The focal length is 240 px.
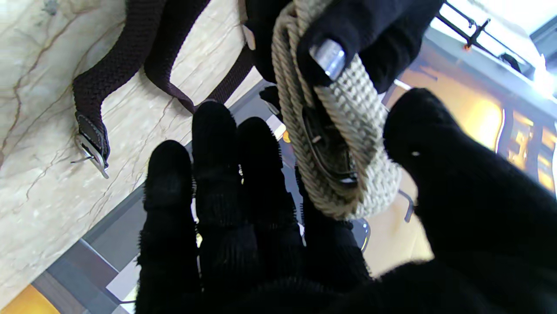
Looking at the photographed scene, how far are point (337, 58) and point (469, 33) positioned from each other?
1149 millimetres

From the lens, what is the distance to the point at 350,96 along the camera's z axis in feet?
0.301

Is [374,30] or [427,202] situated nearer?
[427,202]

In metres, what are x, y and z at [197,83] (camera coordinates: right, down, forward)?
(-0.122, -0.112, 0.360)

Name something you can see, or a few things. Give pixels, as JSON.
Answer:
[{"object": "coil", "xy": [343, 131]}]

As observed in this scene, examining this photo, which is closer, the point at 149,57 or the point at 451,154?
the point at 451,154

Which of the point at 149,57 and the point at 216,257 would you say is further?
the point at 149,57

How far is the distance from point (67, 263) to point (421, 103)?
1.576 feet

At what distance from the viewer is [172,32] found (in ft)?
0.705

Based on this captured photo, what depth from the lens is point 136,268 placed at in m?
0.357

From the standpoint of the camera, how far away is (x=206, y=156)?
0.089m

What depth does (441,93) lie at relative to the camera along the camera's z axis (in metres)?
0.740

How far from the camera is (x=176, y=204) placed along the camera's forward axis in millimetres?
93

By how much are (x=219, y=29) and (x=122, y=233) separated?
0.344 meters

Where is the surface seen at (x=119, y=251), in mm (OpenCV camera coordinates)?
(-247, 146, 365)

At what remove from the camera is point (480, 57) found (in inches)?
36.39

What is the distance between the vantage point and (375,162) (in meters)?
0.093

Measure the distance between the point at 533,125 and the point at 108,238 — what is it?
1.213 metres
